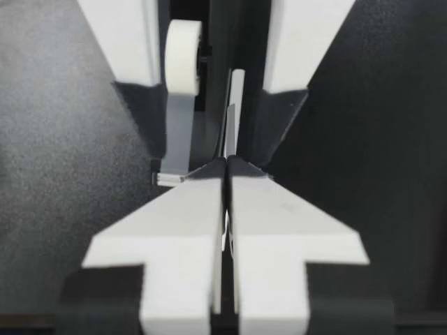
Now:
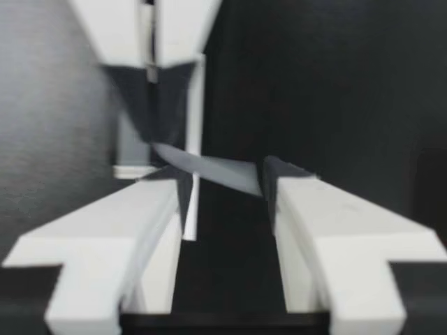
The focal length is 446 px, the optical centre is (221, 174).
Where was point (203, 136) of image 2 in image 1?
[240, 148]
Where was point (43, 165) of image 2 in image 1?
[86, 169]
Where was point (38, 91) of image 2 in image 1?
[85, 98]
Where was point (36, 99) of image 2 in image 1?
[84, 106]
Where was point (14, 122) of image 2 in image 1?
[61, 127]
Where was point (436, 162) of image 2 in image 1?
out of view
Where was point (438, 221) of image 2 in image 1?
out of view
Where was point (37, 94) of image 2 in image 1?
[85, 101]
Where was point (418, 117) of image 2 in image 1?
out of view
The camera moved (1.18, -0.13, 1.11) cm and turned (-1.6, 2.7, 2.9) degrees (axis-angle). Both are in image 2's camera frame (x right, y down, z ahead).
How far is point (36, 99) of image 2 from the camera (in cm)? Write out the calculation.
Match in image 1: (84, 106)
Lens distortion: small
Corrected for the turn = (84, 106) rotated by (1.6, -2.7, -2.9) degrees = (56, 100)
Disparity in x = 56 - 36 = 20 px
Pixels from centre = 56 - 221 = -165 px
Depth = (focal length × move right - pixels from centre × move ahead) / disparity = (446 × 1.18 - (-165) × 1.11) / 20 = (526.28 - (-183.15)) / 20 = 709.43 / 20 = 35.5 cm
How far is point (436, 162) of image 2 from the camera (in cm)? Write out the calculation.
Match in image 1: out of view, so can't triangulate
Depth ≈ 35.2 cm
